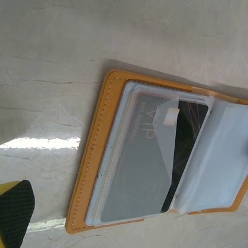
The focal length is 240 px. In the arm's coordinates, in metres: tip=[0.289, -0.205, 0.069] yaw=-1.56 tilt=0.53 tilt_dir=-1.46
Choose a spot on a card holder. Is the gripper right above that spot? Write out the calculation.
Card holder: pixel (101, 141)
Going straight down, the gripper lands at: (106, 143)
Offset right in the image ≈ -0.002 m
Offset up in the image ≈ 0.001 m
Image right, in the arm's axes = (cos(yaw), sin(yaw)) = (cos(-1.56), sin(-1.56)) = (0.011, -1.000)
Image up, in the arm's axes = (-sin(yaw), cos(yaw)) = (1.000, 0.011)
Move = offset right · image right + offset up · image up = -0.002 · (0.011, -1.000) + 0.001 · (1.000, 0.011) = (0.001, 0.002) m
New position = tip + move = (0.289, -0.205) + (0.001, 0.002) = (0.290, -0.203) m
Distance to move = √(0.001² + 0.002²) = 0.002 m
Lined up (within 0.02 m)? 0.002 < 0.02, so yes
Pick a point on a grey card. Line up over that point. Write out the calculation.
Grey card: pixel (137, 170)
Going straight down, the gripper lands at: (106, 143)
Offset right in the image ≈ 0.017 m
Offset up in the image ≈ -0.024 m
Image right, in the arm's axes = (cos(yaw), sin(yaw)) = (cos(-1.56), sin(-1.56)) = (0.011, -1.000)
Image up, in the arm's axes = (-sin(yaw), cos(yaw)) = (1.000, 0.011)
Move = offset right · image right + offset up · image up = 0.017 · (0.011, -1.000) + (-0.024) · (1.000, 0.011) = (-0.024, -0.017) m
New position = tip + move = (0.289, -0.205) + (-0.024, -0.017) = (0.265, -0.222) m
Distance to move = √((-0.024)² + (-0.017)²) = 0.029 m
Already lined up (within 0.02 m)? 0.029 ≥ 0.02, so no
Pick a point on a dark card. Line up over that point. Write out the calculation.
Dark card: pixel (190, 135)
Going straight down, the gripper lands at: (106, 143)
Offset right in the image ≈ 0.056 m
Offset up in the image ≈ -0.010 m, after correcting for the viewing angle (in raw pixels, the point is above the landing spot)
Image right, in the arm's axes = (cos(yaw), sin(yaw)) = (cos(-1.56), sin(-1.56)) = (0.011, -1.000)
Image up, in the arm's axes = (-sin(yaw), cos(yaw)) = (1.000, 0.011)
Move = offset right · image right + offset up · image up = 0.056 · (0.011, -1.000) + (-0.010) · (1.000, 0.011) = (-0.009, -0.056) m
New position = tip + move = (0.289, -0.205) + (-0.009, -0.056) = (0.280, -0.261) m
Distance to move = √((-0.009)² + (-0.056)²) = 0.057 m
Already lined up (within 0.02 m)? 0.057 ≥ 0.02, so no
